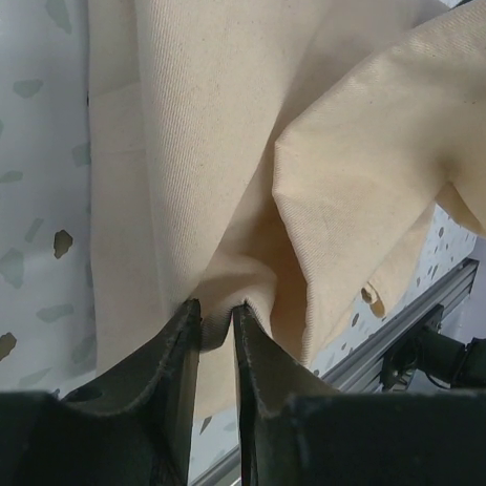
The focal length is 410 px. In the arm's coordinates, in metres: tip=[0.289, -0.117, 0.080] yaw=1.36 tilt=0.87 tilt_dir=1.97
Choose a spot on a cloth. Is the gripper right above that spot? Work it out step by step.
Cloth: at (282, 126)
Where the gripper would land: (217, 305)
Offset right in the image ≈ 0.041 m
Offset up in the image ≈ 0.059 m
Image right, in the arm's axes = (cos(yaw), sin(yaw)) = (cos(1.36), sin(1.36)) = (0.209, 0.978)
Image up, in the arm's axes = (-sin(yaw), cos(yaw)) = (-0.978, 0.209)
Move = offset right × image right + offset up × image up = 0.041 × (0.209, 0.978) + 0.059 × (-0.978, 0.209) = (-0.049, 0.052) m
New position = tip + move = (0.289, -0.117) + (-0.049, 0.052) = (0.240, -0.065) m
Distance to move = √((-0.049)² + 0.052²) = 0.071 m
Lined up (within 0.02 m)? 0.071 ≥ 0.02, so no
